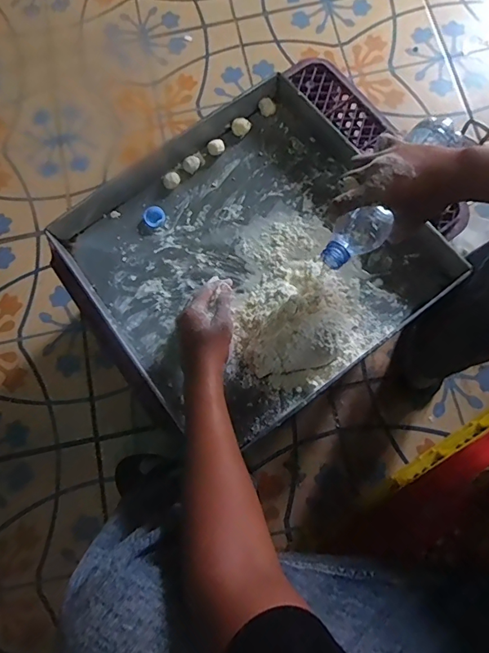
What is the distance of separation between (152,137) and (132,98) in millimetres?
141

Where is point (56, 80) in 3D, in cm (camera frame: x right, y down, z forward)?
(-50.3, -65.5, 114.3)

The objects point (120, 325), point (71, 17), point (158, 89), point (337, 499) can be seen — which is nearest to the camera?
point (120, 325)

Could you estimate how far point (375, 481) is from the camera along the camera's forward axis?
866mm

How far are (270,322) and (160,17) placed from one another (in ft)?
3.35

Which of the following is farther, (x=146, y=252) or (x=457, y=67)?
(x=457, y=67)

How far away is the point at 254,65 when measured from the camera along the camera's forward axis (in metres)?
1.11

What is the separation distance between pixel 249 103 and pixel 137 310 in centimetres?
40.5

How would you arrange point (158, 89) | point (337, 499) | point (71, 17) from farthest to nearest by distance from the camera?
point (71, 17), point (158, 89), point (337, 499)

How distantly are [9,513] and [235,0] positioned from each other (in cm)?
137.7

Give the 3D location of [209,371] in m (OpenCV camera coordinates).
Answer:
(-0.043, 0.054, 0.517)

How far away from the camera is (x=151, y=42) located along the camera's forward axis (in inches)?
44.47

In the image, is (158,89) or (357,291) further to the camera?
(158,89)

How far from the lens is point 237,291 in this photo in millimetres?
669

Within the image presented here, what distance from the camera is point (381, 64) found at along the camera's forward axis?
1.10 m

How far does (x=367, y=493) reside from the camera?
0.86m

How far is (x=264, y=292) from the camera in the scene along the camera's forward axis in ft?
2.15

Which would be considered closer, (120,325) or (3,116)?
(120,325)

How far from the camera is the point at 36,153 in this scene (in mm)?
1107

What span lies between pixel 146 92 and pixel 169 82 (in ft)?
0.21

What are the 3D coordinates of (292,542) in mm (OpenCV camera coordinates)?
(92, 413, 821)

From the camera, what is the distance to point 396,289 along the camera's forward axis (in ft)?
2.15

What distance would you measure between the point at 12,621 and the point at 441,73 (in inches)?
61.05
